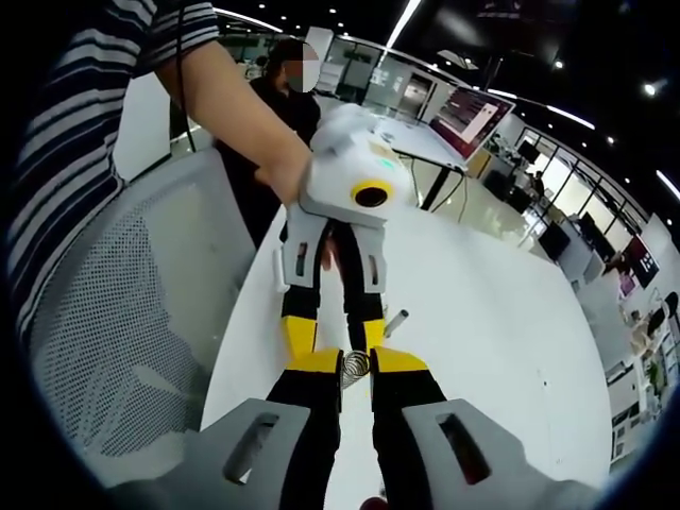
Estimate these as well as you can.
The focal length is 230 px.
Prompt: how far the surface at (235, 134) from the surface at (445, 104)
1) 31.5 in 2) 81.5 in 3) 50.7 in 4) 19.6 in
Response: 1)

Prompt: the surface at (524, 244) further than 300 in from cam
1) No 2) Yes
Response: 1)

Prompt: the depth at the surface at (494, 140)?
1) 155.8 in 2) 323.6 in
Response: 1)

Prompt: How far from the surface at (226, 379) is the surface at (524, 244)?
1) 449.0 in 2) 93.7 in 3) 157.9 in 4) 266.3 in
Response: 3)

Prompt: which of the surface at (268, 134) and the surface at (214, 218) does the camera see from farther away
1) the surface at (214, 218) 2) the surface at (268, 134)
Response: 1)

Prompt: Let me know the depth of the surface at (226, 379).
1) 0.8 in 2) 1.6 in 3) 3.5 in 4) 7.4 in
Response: 4)

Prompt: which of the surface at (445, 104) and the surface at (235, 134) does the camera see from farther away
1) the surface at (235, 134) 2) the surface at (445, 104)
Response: 2)

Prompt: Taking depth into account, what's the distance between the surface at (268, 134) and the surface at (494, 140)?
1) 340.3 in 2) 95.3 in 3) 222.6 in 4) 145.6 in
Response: 3)

